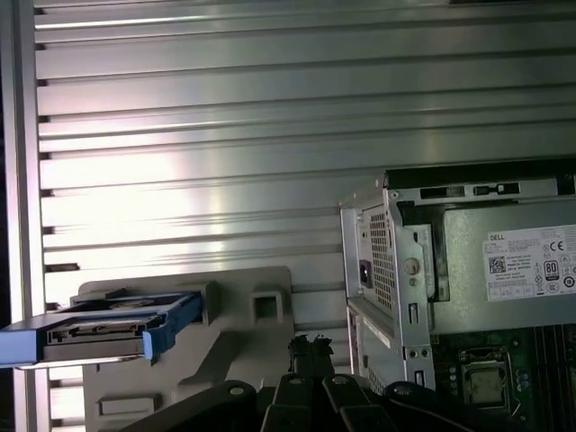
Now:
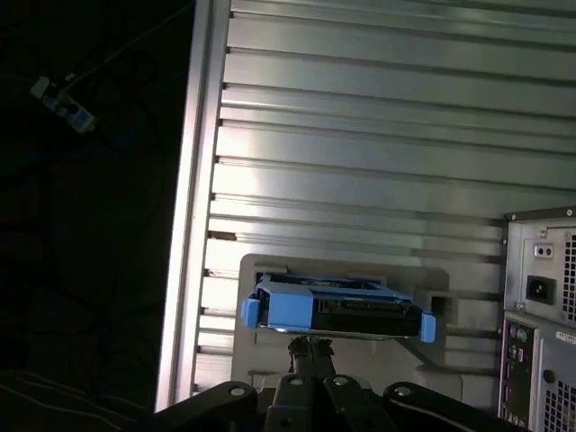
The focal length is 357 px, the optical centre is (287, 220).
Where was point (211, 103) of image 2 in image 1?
[29, 138]
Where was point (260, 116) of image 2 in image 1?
[80, 143]
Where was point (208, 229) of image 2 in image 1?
[44, 263]
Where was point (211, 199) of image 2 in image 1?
[44, 233]
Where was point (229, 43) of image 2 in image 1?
[38, 76]
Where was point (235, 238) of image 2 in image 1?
[78, 268]
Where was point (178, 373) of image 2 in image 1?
[36, 411]
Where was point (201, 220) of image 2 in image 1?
[36, 256]
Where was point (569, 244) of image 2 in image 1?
[371, 225]
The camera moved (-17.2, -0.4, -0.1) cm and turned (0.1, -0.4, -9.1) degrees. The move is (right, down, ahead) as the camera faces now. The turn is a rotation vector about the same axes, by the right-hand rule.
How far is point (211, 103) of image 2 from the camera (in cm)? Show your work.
In image 1: (29, 138)
Lens distortion: small
Without the rotation = (29, 138) rotated by (-0.1, 0.4, 9.1) degrees = (49, 100)
Disparity in x = 49 - 211 = -162 px
Pixels from centre = 49 - 287 = -238 px
Depth = (focal length × move right - pixels from centre × move ahead) / disparity = (357 × (-17.2) - (-238) × (-0.1)) / (-162) = (-6140.4 - 23.8) / (-162) = -6164.2 / (-162) = 38.1 cm
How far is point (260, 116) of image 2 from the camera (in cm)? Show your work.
In image 1: (80, 143)
Lens distortion: small
Without the rotation = (80, 143) rotated by (-0.1, 0.4, 9.1) degrees = (98, 113)
Disparity in x = 98 - 260 = -162 px
Pixels from centre = 98 - 287 = -189 px
Depth = (focal length × move right - pixels from centre × move ahead) / disparity = (357 × (-17.2) - (-189) × (-0.1)) / (-162) = (-6140.4 - 18.9) / (-162) = -6159.3 / (-162) = 38.0 cm
